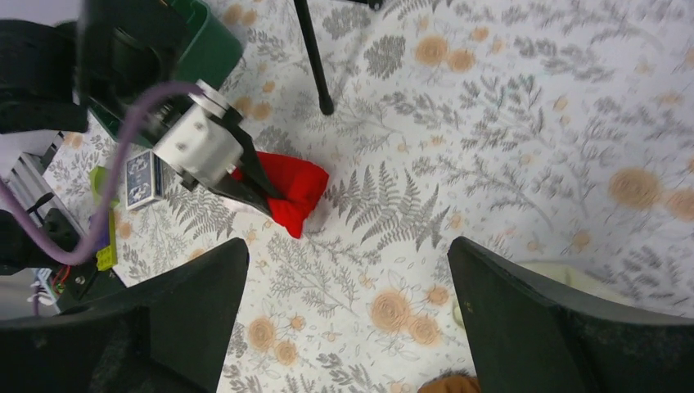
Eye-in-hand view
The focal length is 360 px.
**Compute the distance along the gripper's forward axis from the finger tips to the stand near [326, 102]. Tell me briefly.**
About 30 centimetres.

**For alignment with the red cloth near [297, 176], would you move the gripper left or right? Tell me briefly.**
That's left.

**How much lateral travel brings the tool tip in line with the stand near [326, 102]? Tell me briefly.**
Close to 3 centimetres left.

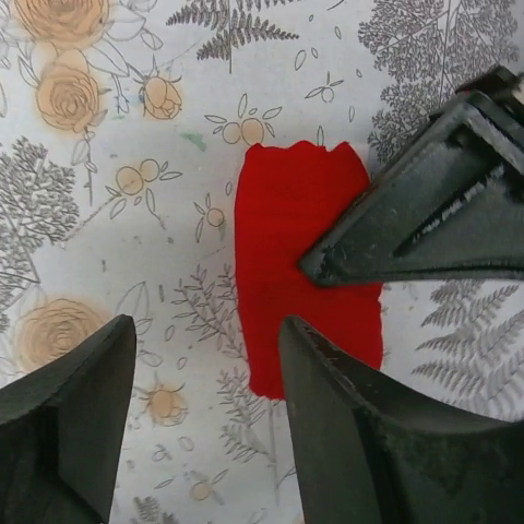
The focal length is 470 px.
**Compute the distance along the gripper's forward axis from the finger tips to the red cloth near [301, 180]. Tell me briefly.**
About 7 centimetres.

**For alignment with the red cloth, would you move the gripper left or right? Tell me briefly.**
That's right.

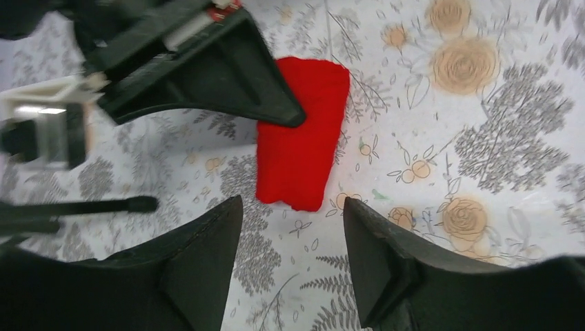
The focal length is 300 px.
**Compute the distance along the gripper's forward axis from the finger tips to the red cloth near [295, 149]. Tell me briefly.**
About 7 centimetres.

